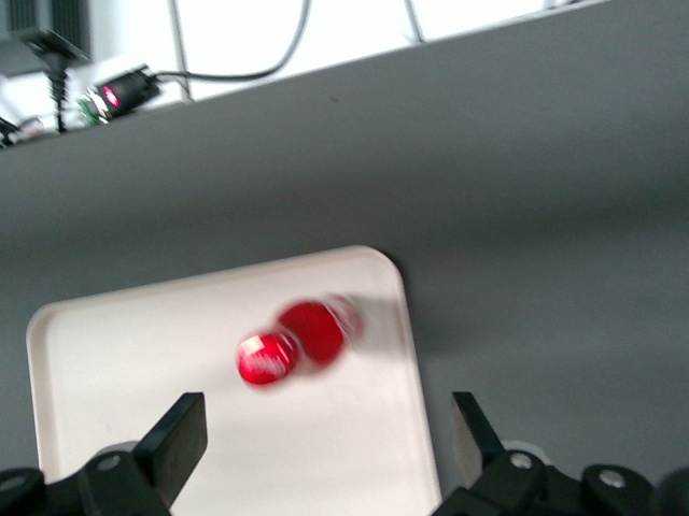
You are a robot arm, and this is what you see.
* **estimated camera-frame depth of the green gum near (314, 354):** not found
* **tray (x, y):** (128, 388)
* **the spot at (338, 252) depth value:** 379 millimeters
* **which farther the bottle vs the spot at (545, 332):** the spot at (545, 332)
